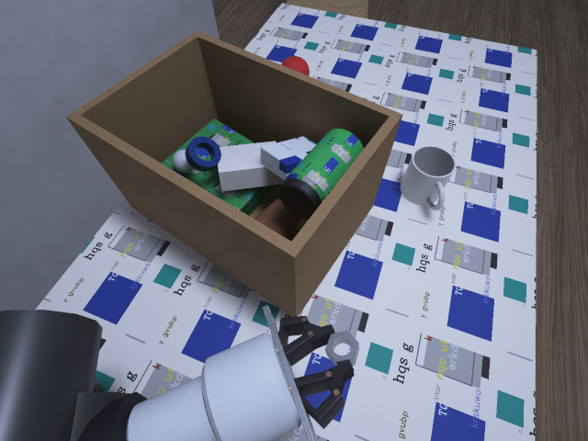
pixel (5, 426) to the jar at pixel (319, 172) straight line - 36 centimeters
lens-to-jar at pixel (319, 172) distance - 43 centimeters
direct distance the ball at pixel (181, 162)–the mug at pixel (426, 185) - 43 centimeters
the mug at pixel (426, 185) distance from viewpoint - 60 centimeters
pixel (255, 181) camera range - 56 centimeters
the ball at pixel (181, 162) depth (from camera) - 57 centimeters
